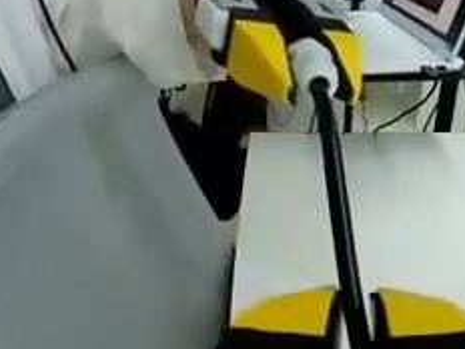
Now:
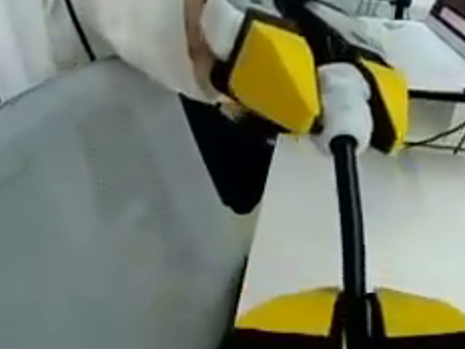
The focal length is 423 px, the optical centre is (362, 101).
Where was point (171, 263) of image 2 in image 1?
[162, 258]
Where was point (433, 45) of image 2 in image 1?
[388, 30]
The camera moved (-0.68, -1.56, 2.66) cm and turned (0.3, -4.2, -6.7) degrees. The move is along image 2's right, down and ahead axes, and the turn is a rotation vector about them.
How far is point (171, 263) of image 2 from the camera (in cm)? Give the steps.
Match in image 1: (162, 258)
Lens distortion: too large to triangulate
Depth ≈ 30.8 cm
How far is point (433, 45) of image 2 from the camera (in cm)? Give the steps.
Match in image 1: (388, 30)
Lens distortion: small
Without the rotation = (388, 30) rotated by (-0.3, 4.2, 6.7) degrees = (427, 37)
Disparity in y = 37 - 45 = -8 px, too small to triangulate
Depth ≈ 73.3 cm
